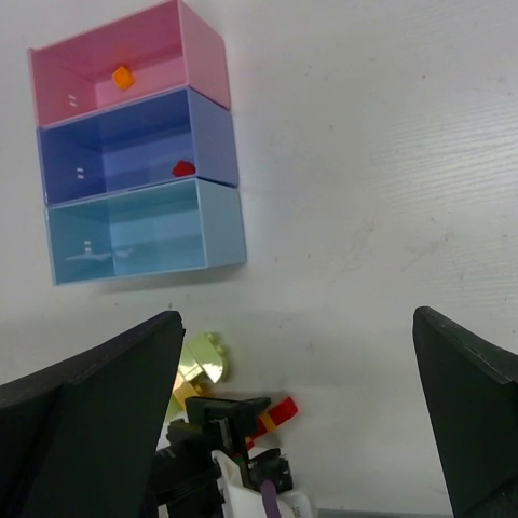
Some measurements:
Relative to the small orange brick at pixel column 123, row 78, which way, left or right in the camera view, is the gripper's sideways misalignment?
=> Right
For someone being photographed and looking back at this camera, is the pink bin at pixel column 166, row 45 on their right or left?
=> Right
